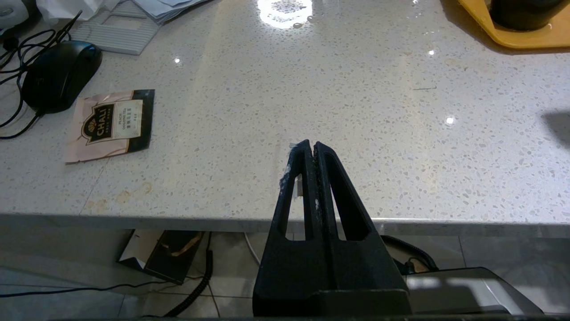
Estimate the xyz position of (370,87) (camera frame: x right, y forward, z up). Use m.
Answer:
(0.095, 0.320, 0.086)

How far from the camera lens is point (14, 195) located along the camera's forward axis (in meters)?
0.30

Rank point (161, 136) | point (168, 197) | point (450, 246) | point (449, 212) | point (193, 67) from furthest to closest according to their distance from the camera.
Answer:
point (450, 246)
point (193, 67)
point (161, 136)
point (168, 197)
point (449, 212)

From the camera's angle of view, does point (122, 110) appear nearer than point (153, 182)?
No

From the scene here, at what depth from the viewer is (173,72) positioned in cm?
36.8

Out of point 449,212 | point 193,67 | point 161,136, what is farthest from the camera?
point 193,67

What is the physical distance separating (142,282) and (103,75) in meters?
0.88

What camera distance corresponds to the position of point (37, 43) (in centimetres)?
42.6

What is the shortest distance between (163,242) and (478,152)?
929 mm

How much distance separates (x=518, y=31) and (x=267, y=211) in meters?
0.36

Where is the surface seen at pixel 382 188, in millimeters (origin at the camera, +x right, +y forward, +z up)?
(87, 257, -21)

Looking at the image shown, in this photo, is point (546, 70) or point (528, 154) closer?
point (528, 154)

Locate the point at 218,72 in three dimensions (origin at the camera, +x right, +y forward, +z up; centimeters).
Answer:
(-8.3, 35.8, 11.5)

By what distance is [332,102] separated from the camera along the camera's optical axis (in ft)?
1.03

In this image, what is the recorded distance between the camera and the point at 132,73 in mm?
376

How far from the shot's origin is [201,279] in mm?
1109

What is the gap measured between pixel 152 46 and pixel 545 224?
1.586ft

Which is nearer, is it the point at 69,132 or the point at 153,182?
the point at 153,182

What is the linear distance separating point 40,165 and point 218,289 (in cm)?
90.4

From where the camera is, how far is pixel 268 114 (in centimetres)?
31.5

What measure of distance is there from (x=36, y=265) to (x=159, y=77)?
0.61 m

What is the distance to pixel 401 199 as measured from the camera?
251mm

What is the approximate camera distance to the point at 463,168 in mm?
260
